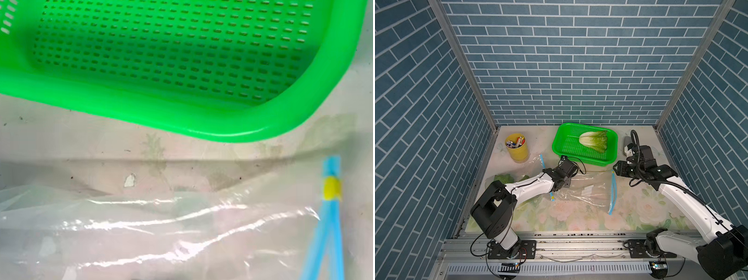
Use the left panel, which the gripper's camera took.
the surface at x=316, y=130 or the surface at x=179, y=173 farther away = The surface at x=179, y=173.
the surface at x=38, y=82 depth value = 10.1 in.
the surface at x=367, y=247 depth (from camera) = 9.1 in.
depth of the surface at x=32, y=32 = 16.1 in.
z offset the surface at x=271, y=41 from the surface at x=298, y=83 = 4.3 in.
